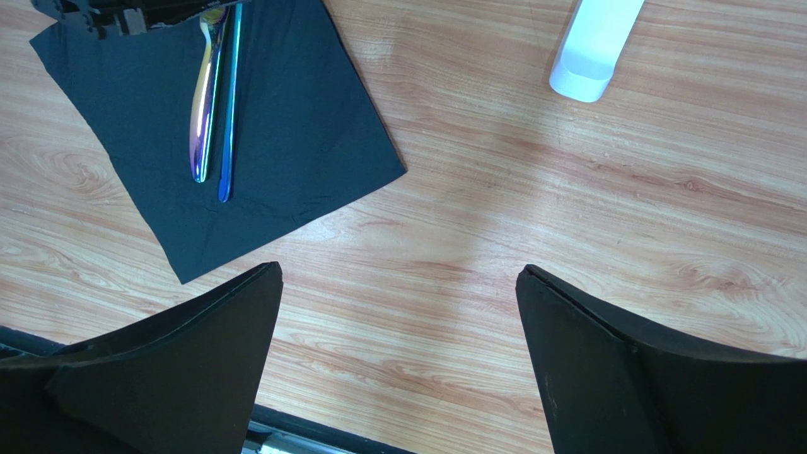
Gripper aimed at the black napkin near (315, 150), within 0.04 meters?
No
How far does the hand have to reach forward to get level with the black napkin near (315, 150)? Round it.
The black napkin near (315, 150) is 5 inches ahead.
